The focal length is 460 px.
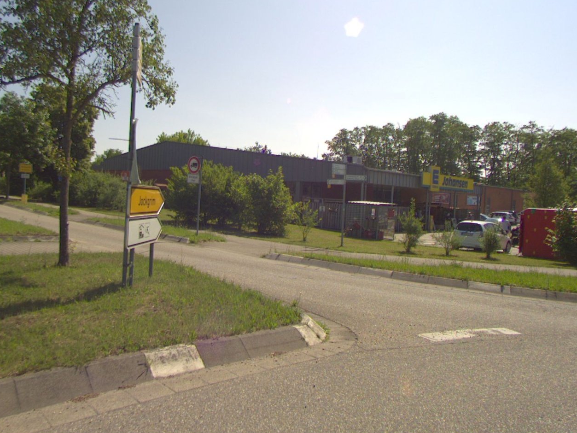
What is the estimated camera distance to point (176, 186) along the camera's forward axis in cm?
2579

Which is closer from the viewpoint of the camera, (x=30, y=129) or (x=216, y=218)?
(x=216, y=218)

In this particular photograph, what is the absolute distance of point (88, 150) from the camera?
1710 inches

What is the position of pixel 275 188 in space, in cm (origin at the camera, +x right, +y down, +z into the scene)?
(-68, -132, 2233)

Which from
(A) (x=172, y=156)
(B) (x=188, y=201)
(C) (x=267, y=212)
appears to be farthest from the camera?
(A) (x=172, y=156)

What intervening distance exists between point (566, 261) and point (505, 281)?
11070 millimetres

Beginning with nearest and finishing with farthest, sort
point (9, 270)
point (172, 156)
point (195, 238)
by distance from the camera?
point (9, 270), point (195, 238), point (172, 156)

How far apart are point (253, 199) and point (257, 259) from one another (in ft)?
35.5

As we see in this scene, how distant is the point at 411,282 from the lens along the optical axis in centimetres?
999

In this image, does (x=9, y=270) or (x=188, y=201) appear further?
(x=188, y=201)

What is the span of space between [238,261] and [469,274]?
5.13 m

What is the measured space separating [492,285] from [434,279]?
1099mm

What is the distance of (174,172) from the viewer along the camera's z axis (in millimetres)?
25640

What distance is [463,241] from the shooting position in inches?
920

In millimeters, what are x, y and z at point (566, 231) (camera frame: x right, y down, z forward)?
(10427, 529, 18767)

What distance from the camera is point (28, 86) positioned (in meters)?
7.26

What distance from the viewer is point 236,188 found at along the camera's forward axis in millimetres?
23105

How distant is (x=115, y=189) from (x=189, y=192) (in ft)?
39.9

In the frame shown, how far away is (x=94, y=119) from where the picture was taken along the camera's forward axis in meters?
45.0

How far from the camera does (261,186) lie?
72.0ft

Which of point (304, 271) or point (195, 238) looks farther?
point (195, 238)

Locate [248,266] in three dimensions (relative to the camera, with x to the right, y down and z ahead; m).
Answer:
(-0.92, 1.08, 10.35)

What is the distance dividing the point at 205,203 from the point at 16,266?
56.3ft
